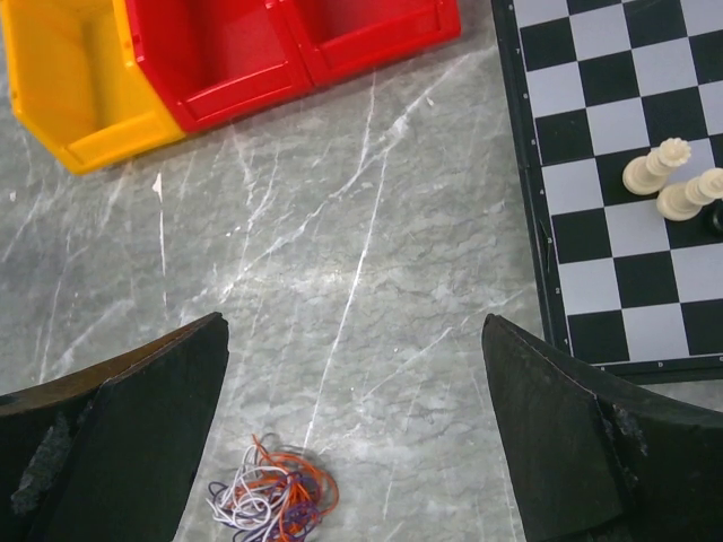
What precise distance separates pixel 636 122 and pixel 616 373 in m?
0.17

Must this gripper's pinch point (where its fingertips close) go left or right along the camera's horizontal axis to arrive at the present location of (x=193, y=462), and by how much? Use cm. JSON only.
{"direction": "left", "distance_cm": 4.3}

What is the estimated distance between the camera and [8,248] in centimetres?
45.4

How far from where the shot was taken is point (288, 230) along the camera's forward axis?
382 mm

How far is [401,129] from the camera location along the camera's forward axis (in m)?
0.36

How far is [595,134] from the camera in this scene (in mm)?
310

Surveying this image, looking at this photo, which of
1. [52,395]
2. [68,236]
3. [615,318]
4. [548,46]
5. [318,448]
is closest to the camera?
[52,395]

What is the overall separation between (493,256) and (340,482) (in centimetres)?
21.7

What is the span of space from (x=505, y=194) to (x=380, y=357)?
0.16m

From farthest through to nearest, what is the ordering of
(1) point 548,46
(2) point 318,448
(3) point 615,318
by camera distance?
(2) point 318,448 → (1) point 548,46 → (3) point 615,318

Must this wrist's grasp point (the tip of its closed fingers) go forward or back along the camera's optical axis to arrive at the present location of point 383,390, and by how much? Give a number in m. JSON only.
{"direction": "forward", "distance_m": 0.203}

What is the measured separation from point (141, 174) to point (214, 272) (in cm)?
12.5

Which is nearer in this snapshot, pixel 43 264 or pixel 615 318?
pixel 615 318

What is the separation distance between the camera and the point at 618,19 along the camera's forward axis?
312 mm

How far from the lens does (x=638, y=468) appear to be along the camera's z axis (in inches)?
2.45

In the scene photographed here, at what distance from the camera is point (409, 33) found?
33.2 cm

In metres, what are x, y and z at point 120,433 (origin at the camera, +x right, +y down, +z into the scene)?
(-0.049, 0.032, 0.086)

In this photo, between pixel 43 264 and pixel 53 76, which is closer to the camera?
pixel 53 76

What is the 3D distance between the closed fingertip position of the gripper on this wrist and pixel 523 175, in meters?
0.23

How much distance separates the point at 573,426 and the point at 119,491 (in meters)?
0.09

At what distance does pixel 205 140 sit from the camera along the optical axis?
0.41 metres

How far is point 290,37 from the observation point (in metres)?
0.33

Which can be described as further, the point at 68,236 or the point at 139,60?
the point at 68,236

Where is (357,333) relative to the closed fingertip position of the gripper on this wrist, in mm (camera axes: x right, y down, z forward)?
(-5, 34, 211)

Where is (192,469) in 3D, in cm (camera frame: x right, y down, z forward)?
(-4.8, 5.4, 11.9)

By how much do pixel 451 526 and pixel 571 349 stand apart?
0.16 meters

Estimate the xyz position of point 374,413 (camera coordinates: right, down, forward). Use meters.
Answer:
(0.003, 0.115, 0.353)
